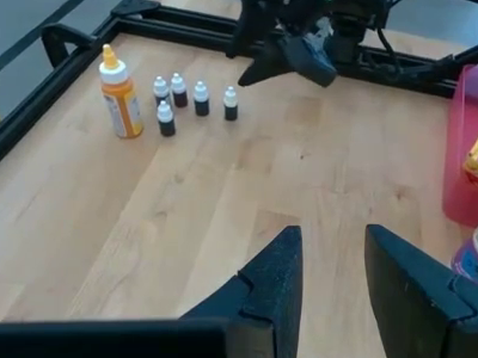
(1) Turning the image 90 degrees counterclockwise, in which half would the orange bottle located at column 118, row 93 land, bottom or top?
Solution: bottom
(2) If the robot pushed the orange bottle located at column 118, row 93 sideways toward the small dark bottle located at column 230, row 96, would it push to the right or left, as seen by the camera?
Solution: right
